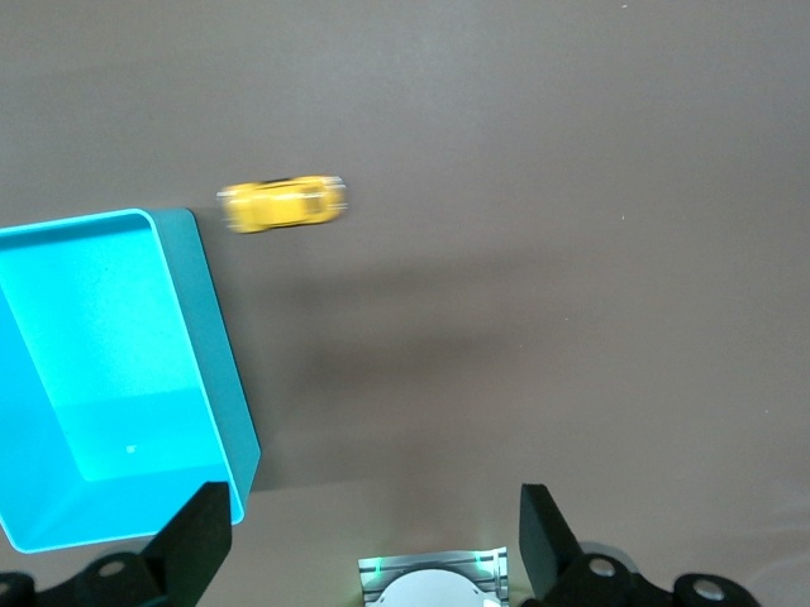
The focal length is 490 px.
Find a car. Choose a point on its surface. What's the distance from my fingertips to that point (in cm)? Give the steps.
Where the fingertips would meet: pixel (378, 494), depth ≈ 16.4 cm
Car: pixel (282, 204), depth ≈ 49.7 cm
Forward = object depth - fingertip depth = 49.7 - 16.4 = 33.3 cm
Right of the fingertips ≈ -11.8 cm
Down from the fingertips ≈ -16.9 cm
Distance = sqrt(forward^2 + right^2 + down^2) = sqrt(33.3^2 + (-11.8)^2 + (-16.9)^2) = 39.2 cm
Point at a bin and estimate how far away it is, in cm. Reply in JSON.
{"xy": [222, 368], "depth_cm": 49.6}
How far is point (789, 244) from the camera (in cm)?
51.9
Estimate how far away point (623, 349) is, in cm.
55.4
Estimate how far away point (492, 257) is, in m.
0.518
